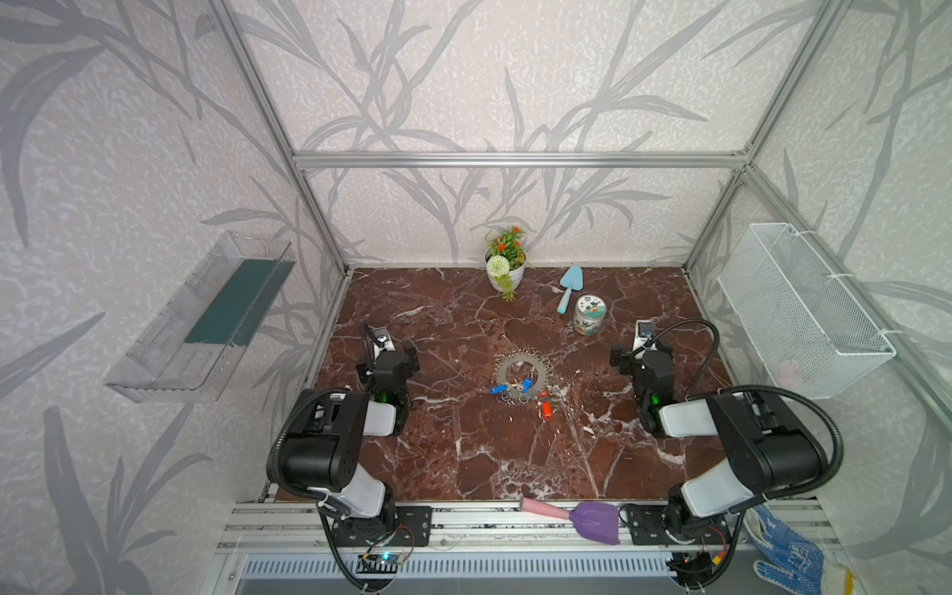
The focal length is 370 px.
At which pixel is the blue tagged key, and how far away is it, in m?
(527, 385), 0.961 m
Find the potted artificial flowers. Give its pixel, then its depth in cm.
(505, 257), 105.1 cm
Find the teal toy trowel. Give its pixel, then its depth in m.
(573, 278), 1.194 m
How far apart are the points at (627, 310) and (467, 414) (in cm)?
58.0
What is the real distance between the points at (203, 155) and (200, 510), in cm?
68.2
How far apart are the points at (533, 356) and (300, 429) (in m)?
0.642
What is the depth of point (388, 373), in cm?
71.6
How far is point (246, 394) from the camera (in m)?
0.827
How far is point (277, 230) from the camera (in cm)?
94.4
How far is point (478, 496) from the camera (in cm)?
79.3
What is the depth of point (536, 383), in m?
0.960
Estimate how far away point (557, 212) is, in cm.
113.4
